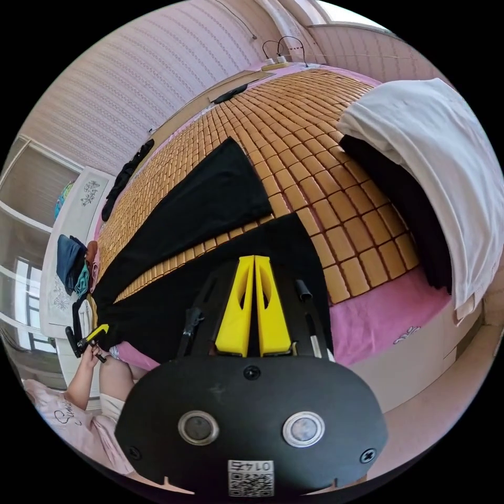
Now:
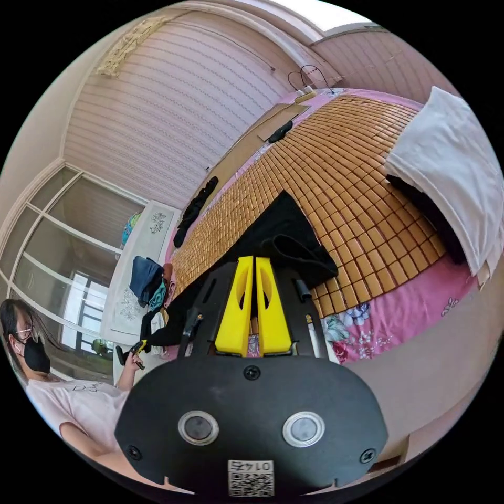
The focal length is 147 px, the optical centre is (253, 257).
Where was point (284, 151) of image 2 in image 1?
[223, 111]
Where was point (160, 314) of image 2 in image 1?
[87, 302]
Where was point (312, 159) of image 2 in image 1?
[248, 119]
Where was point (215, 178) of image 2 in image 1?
[152, 141]
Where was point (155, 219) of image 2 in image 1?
[87, 189]
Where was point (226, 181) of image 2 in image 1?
[160, 144]
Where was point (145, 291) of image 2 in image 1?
[69, 276]
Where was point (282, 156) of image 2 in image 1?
[219, 116]
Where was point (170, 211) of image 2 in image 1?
[105, 179]
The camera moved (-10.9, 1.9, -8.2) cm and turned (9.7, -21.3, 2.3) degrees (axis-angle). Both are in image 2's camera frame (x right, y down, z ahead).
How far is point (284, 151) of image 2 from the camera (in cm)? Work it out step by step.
Match in image 1: (223, 111)
Lens distortion: too large to triangulate
Depth ≈ 56.5 cm
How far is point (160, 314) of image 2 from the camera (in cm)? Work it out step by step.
Match in image 1: (87, 302)
Lens distortion: too large to triangulate
Depth ≈ 91.0 cm
